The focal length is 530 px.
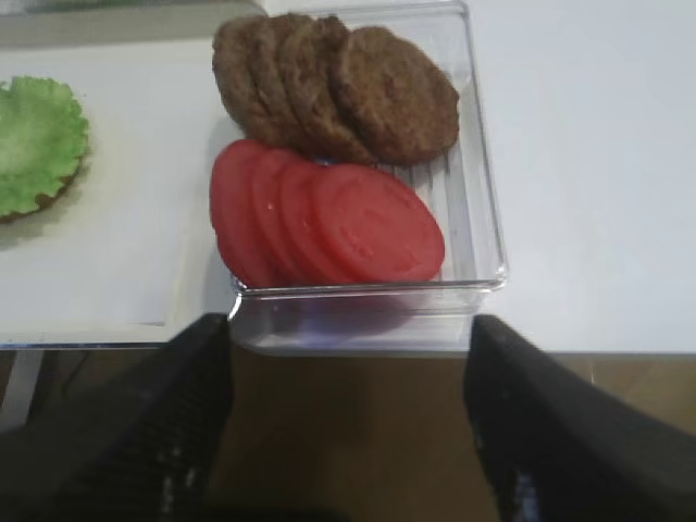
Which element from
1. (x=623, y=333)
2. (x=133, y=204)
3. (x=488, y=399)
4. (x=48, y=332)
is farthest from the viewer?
(x=133, y=204)

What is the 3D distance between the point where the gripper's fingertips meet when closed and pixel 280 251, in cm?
13.6

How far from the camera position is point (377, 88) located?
0.992 ft

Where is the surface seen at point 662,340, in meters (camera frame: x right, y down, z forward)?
(0.160, 0.049, 0.275)

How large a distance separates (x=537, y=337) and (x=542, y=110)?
0.152 metres

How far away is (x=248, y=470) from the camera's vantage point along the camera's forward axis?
984mm

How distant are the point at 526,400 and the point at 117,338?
0.248 m

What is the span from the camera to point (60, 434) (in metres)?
0.068

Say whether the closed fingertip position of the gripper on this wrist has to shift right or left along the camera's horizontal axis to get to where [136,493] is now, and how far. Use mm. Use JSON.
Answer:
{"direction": "left", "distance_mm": 29}

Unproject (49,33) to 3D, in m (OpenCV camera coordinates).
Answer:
(-0.228, -0.160, 0.404)

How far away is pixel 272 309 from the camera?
287 mm

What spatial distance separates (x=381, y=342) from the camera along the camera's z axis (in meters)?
0.286

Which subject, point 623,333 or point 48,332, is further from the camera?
point 48,332

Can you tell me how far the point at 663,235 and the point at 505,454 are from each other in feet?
0.833

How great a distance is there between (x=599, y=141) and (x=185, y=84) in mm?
280

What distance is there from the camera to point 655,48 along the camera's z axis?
36.1cm

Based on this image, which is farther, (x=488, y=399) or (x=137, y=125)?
(x=137, y=125)

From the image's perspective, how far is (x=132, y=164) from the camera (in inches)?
13.80

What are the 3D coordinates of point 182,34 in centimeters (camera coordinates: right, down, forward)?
(-12.6, -15.7, 40.0)

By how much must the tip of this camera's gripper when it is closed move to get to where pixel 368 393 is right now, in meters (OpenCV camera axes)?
(0.033, 0.260, 0.899)

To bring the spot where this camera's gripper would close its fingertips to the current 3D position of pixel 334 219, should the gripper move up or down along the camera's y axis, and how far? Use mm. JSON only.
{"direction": "up", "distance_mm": 38}

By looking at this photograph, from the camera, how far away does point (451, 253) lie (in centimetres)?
30.4

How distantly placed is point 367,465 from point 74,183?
0.794 metres

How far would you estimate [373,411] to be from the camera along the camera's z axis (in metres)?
1.007

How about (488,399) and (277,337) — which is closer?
(488,399)

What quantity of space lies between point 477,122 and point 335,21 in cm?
10.8

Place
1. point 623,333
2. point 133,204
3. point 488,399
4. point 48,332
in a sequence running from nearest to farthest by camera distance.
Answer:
point 488,399, point 623,333, point 48,332, point 133,204
